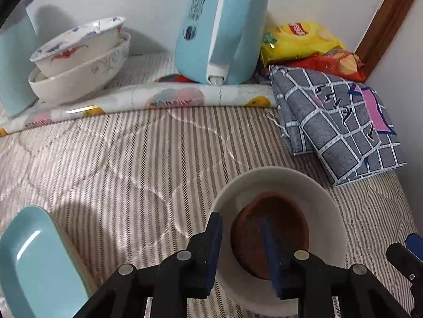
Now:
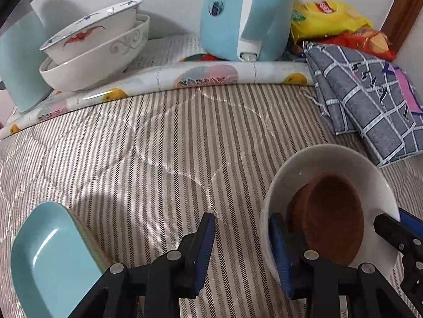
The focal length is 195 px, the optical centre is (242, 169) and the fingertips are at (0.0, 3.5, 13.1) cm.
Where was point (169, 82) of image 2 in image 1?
[141, 103]
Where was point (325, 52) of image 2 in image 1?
[288, 76]
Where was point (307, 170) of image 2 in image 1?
[253, 189]
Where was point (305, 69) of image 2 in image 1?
[269, 92]
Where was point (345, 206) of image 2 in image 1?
[289, 226]
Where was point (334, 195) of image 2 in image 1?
[279, 215]
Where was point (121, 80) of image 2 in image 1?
[100, 97]
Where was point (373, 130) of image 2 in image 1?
[328, 151]
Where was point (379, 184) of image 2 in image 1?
[326, 205]
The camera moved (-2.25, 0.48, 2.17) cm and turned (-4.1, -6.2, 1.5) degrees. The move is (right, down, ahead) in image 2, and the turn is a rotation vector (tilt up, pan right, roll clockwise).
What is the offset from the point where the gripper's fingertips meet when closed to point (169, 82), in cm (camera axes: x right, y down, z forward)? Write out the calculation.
In image 1: (141, 103)
Lens distortion: too large to triangulate
Depth ≈ 21.0 cm
Right of the camera ≈ -8.9 cm
Down from the camera ≈ -10.6 cm
From the fingertips = (right, down, depth) − fingertips = (-8.9, -10.6, 21.0) − (0.0, 3.5, 13.1) = (-8.9, -14.1, 7.9) cm
Would the fingertips close on that exact spot? no
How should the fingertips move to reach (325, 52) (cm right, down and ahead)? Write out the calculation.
In image 1: (288, 76)
Lens distortion: too large to triangulate
Depth ≈ 20.4 cm
Right of the camera ≈ 10.9 cm
Down from the camera ≈ -15.3 cm
From the fingertips = (right, down, depth) − fingertips = (10.9, -15.3, 20.4) − (0.0, 3.5, 13.1) = (10.9, -18.8, 7.3) cm
Would the fingertips close on that exact spot? no
